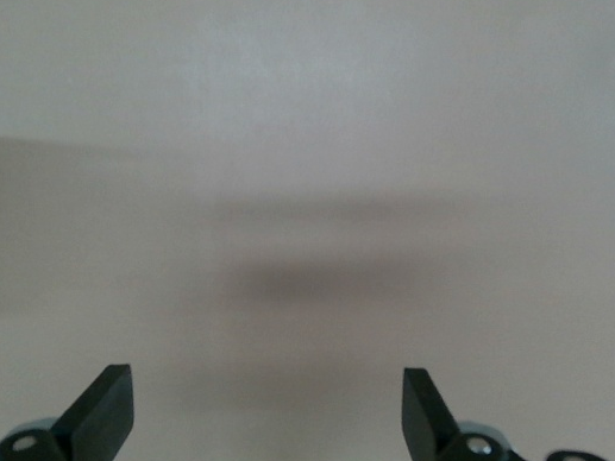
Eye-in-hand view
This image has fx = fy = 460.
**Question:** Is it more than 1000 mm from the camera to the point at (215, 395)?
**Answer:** No

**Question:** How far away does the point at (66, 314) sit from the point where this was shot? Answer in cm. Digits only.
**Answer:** 56.0

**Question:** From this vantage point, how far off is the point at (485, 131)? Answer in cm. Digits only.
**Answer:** 51.9

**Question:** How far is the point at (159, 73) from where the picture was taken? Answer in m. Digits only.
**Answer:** 0.500

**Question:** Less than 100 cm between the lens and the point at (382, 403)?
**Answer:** Yes

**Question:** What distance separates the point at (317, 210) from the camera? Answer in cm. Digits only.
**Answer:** 53.6

